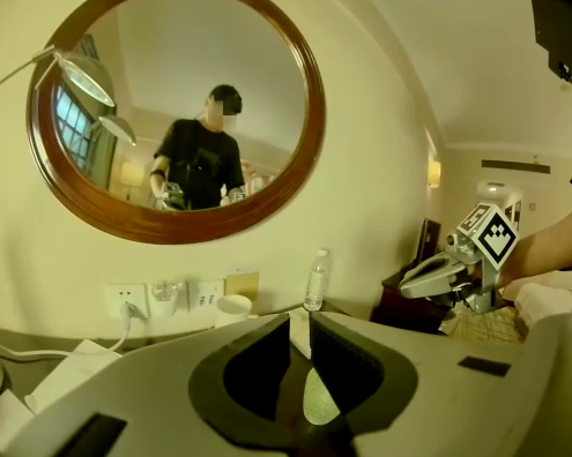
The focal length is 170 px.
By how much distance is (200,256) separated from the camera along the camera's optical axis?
398 millimetres

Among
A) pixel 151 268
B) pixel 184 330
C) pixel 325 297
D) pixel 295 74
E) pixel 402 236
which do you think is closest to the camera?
pixel 151 268

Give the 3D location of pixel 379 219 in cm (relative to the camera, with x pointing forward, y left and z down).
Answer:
(93.6, -54.5, -5.0)

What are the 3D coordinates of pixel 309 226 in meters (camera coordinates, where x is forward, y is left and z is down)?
(0.595, -0.079, -0.006)

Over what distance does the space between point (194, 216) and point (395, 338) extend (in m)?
0.392

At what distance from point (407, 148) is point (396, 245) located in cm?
78.3

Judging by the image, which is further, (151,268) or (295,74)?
(295,74)

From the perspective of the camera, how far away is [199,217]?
1.191ft

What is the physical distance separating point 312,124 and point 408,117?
1242 mm

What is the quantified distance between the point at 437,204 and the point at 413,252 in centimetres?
159.4

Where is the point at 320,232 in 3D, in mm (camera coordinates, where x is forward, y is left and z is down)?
(634, -127, 15)

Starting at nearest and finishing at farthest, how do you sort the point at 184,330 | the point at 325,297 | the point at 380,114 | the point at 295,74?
1. the point at 184,330
2. the point at 295,74
3. the point at 325,297
4. the point at 380,114

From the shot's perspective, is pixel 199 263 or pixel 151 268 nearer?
pixel 151 268

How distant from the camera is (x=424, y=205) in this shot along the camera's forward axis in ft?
5.612

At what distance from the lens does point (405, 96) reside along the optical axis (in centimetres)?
104.3

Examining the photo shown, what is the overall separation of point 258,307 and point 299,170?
0.442 m

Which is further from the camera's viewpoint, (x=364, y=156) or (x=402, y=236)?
(x=402, y=236)

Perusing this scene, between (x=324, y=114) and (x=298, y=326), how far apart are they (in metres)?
0.691

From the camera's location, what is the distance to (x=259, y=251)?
0.494 m

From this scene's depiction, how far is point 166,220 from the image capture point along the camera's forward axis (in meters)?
0.323

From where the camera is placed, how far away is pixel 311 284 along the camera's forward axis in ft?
1.901

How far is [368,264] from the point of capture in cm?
93.0

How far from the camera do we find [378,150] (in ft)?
2.718
